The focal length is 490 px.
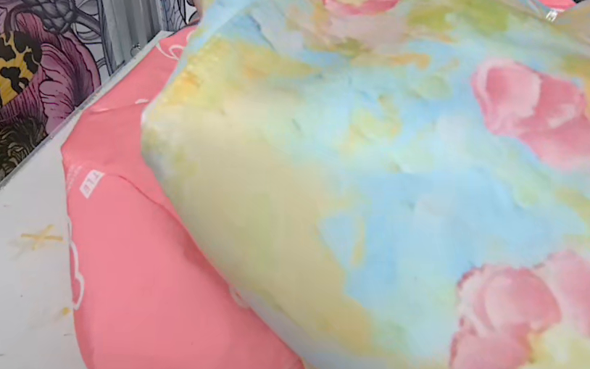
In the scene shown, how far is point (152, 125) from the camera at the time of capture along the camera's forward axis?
102 millimetres

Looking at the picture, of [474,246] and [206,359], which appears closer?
[474,246]

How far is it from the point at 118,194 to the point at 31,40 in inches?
10.78

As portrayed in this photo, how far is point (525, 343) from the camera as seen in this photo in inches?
3.73

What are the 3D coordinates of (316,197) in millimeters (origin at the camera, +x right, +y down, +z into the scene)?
(4, 2, 98)

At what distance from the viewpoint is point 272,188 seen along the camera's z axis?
10.0 centimetres

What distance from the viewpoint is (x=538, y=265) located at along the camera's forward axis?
0.323 ft

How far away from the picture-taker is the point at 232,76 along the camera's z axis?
0.108 m

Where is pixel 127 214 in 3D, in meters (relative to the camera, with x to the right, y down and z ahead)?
(-0.058, 0.009, 0.169)

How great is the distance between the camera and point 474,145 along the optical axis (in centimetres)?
10.7

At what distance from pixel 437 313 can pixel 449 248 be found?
12 mm

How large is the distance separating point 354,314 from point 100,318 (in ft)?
0.326

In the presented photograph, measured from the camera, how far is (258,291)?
10.6 centimetres

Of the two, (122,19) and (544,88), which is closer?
(544,88)

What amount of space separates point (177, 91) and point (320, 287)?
0.049m

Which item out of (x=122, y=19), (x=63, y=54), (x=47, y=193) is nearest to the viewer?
(x=47, y=193)

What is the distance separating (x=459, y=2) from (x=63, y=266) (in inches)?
8.85

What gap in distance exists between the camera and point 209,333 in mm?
153

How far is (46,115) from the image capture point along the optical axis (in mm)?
410

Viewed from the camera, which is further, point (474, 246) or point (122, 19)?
point (122, 19)

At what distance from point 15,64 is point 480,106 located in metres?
0.365

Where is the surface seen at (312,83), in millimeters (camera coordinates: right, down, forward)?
(4, -22, 110)

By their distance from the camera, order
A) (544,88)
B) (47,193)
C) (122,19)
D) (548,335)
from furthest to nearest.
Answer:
(122,19) > (47,193) > (544,88) > (548,335)
